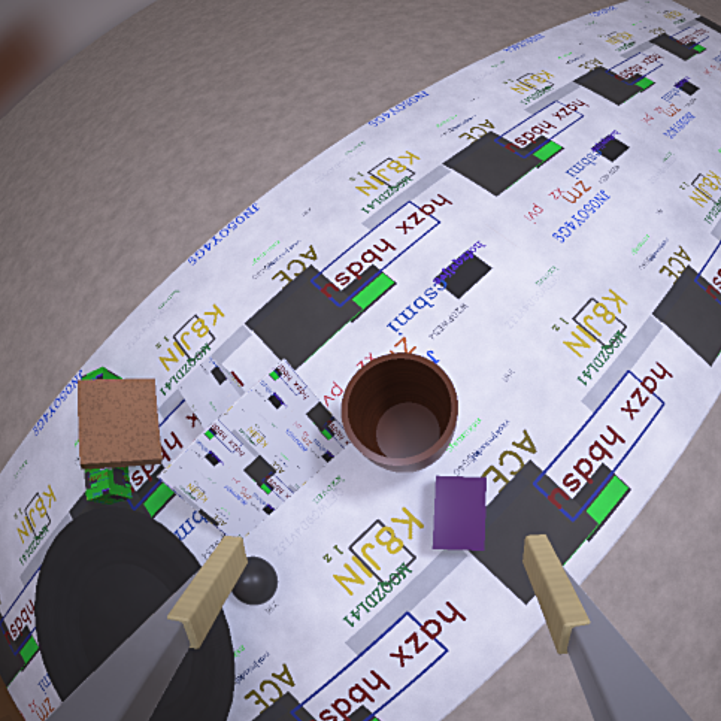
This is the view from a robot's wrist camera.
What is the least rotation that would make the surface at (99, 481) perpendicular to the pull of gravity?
0°

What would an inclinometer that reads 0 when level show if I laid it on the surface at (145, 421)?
40°

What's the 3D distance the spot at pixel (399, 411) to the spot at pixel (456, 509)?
0.10 meters

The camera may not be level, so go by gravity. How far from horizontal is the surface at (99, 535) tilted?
24°

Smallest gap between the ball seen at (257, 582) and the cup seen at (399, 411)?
0.12 meters

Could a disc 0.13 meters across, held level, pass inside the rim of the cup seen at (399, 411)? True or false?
False

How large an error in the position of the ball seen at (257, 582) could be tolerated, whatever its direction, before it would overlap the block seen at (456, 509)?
0.12 meters

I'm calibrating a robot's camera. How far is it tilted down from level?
65°

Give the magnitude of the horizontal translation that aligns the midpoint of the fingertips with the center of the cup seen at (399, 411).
0.09 meters

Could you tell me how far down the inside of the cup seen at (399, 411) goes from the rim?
0.07 meters

